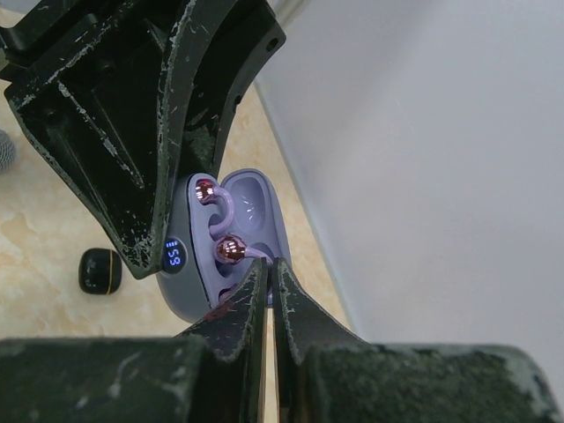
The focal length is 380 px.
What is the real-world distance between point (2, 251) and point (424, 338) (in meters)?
0.583

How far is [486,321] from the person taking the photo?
1.781ft

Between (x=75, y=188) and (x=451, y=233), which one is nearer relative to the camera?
(x=75, y=188)

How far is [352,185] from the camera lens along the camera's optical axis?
687 millimetres

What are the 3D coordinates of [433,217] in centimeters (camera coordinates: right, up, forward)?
(23.4, -0.9, 58.9)

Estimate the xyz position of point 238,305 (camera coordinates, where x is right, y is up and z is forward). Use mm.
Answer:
(-11, -23, 95)

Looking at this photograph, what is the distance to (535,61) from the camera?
1.598 feet

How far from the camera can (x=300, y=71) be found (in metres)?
0.757

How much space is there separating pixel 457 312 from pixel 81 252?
52.3 cm

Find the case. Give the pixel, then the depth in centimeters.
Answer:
(186, 299), 15.2 centimeters

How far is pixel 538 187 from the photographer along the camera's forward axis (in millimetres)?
492

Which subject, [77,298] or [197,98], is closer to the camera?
[197,98]

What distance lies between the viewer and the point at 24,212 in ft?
1.359

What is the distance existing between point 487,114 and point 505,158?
0.067 meters

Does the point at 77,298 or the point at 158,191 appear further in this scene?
the point at 77,298

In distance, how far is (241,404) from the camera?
0.053 m

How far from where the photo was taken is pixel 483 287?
0.543 meters

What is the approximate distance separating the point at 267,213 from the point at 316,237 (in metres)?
0.561
